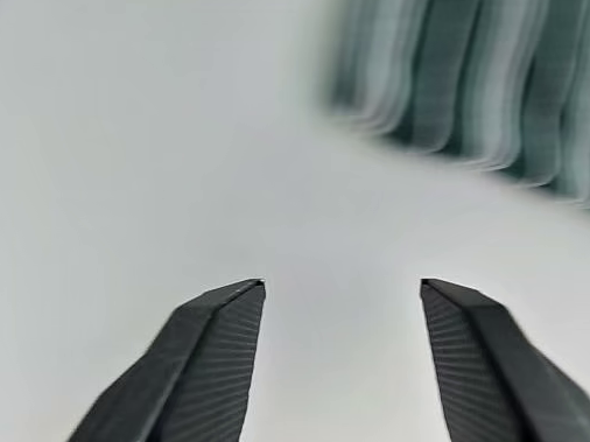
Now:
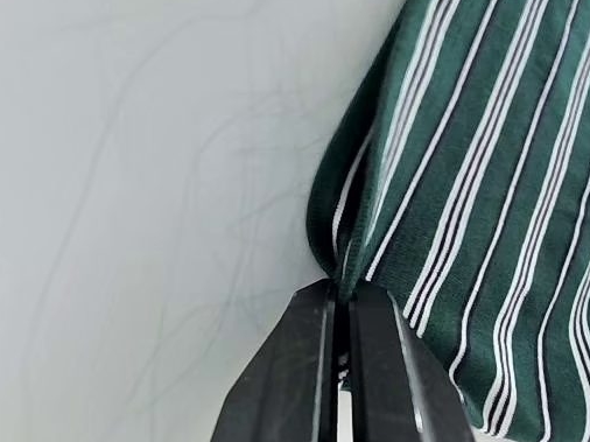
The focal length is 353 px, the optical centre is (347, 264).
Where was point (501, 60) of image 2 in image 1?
out of view
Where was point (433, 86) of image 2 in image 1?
out of view
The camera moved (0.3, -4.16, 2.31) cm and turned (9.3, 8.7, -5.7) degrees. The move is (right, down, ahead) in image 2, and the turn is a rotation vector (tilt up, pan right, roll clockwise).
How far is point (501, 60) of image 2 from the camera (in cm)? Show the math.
Match in image 1: out of view, so can't triangulate
Estimated depth ~ 13.0 cm
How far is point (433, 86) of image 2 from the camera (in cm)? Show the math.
Match in image 1: out of view, so can't triangulate
Estimated depth ~ 11.6 cm
